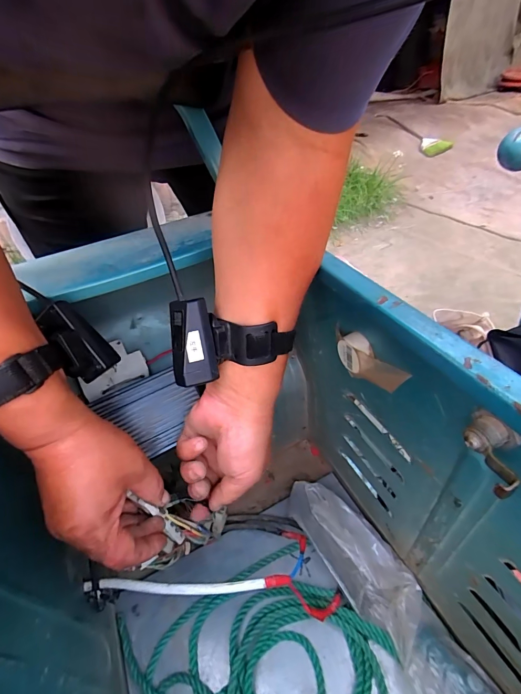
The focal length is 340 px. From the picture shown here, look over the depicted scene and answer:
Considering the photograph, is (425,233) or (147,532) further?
(425,233)

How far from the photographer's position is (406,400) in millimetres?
289

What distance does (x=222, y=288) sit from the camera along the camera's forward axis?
0.952 feet

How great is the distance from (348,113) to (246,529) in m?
0.464

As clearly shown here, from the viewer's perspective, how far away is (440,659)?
0.317 m

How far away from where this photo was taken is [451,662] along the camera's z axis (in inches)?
12.41

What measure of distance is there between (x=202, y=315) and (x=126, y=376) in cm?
19.1

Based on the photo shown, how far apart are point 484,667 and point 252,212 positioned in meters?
0.455

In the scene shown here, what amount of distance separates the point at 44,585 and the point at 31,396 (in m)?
0.180

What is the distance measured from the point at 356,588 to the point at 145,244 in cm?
43.8

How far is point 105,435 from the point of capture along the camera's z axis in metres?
0.270

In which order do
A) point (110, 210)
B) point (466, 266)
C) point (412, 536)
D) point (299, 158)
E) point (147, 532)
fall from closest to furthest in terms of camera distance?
point (299, 158) → point (147, 532) → point (412, 536) → point (110, 210) → point (466, 266)

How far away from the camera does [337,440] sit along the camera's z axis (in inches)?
17.72

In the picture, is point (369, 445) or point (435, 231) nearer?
point (369, 445)

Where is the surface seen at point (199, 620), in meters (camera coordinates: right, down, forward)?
(-0.069, 0.310, 0.391)

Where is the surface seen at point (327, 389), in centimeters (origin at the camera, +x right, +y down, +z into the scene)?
(8.4, 5.3, 42.7)

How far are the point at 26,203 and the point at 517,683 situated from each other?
70.0 centimetres

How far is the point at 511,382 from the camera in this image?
18.1 centimetres

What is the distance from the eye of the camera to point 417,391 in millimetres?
272

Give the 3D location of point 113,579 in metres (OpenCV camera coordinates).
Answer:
(-0.149, 0.237, 0.350)

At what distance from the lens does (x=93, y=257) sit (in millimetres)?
353

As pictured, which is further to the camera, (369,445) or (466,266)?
(466,266)

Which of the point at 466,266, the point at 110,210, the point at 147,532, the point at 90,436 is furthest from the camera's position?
the point at 466,266
